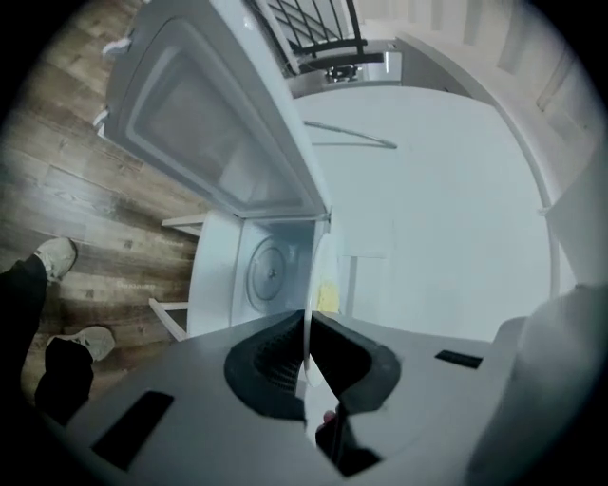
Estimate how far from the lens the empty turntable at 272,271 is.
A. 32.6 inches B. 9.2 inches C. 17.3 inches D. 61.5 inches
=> C
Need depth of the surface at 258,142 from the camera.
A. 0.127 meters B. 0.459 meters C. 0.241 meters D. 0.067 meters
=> A
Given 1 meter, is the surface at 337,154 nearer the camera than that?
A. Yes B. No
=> A
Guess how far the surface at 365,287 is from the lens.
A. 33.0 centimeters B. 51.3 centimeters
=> B
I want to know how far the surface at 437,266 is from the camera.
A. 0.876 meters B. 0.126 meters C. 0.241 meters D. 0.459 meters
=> D
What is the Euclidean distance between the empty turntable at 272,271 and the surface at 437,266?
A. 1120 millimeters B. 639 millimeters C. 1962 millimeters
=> B
